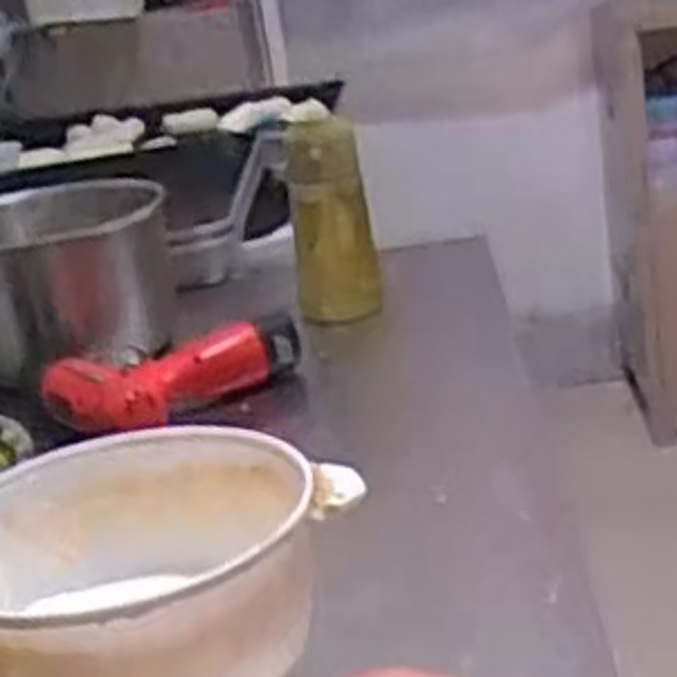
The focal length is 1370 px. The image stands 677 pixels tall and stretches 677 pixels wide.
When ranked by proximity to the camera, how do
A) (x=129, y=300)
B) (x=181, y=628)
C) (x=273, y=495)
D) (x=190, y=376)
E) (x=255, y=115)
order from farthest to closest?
(x=255, y=115), (x=129, y=300), (x=190, y=376), (x=273, y=495), (x=181, y=628)

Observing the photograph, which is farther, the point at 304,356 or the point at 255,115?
the point at 255,115

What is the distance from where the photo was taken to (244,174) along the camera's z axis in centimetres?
209.9

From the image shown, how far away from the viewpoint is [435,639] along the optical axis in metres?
0.79

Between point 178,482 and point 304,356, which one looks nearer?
point 178,482

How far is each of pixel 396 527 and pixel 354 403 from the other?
14.20 inches

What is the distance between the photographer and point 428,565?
81.5 cm

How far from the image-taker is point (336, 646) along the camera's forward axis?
76.7 centimetres

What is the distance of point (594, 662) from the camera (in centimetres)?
77.9

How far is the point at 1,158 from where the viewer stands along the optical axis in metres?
2.45

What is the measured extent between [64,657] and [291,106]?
76.47 inches

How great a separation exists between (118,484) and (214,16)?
6.516 ft

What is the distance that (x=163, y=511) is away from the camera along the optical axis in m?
0.73

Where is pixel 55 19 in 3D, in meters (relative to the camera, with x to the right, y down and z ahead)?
(-0.523, -0.588, 2.584)

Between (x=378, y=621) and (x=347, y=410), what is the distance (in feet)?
1.31

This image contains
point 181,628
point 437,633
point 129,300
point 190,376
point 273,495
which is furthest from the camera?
point 129,300

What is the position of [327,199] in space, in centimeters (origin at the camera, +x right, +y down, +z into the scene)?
(-1.0, -12.9, 128.8)

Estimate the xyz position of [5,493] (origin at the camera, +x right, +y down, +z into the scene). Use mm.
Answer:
(-174, 82, 721)

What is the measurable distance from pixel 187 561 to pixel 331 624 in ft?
0.32

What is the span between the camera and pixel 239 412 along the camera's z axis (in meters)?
1.11

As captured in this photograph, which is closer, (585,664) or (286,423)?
(585,664)

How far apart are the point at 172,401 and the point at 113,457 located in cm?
34.3

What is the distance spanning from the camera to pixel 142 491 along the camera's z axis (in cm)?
73.3
